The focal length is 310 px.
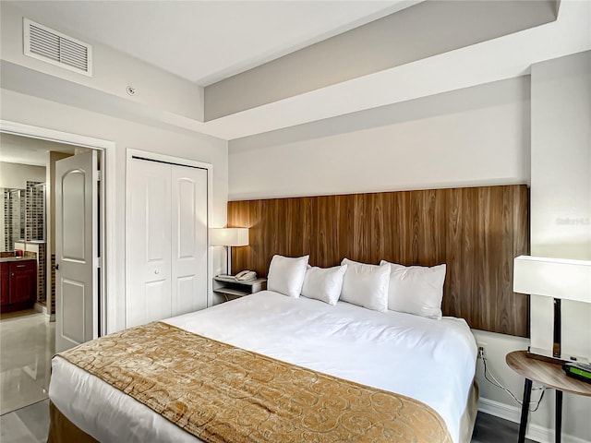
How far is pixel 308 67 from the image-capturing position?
8.50ft

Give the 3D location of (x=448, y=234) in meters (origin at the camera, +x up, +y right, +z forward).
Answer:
(-0.11, 1.26, 2.60)

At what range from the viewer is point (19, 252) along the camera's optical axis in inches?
210

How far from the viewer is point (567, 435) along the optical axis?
6.77 feet

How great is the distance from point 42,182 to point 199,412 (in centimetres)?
610

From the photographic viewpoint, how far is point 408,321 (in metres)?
2.33

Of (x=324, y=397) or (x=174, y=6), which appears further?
(x=174, y=6)

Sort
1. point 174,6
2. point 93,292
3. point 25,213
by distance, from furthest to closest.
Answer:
point 25,213, point 93,292, point 174,6

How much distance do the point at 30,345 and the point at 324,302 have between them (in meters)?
3.59

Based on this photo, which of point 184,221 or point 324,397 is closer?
point 324,397

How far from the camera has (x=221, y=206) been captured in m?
4.15

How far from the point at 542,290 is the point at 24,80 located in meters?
3.76

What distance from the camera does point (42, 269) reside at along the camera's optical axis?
520 cm

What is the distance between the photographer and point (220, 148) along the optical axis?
412 cm

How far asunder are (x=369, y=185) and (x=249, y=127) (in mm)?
1524

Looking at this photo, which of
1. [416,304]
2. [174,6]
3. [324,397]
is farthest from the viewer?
[416,304]

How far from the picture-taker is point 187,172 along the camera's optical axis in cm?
371

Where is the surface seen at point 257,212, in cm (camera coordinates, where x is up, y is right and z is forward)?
(11, -47, 387)

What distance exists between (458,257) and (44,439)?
3.27m

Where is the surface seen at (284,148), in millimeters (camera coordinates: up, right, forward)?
(860, -124, 3686)

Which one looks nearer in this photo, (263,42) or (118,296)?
(263,42)

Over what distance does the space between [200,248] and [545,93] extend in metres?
3.55

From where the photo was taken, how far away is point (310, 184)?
3494 mm
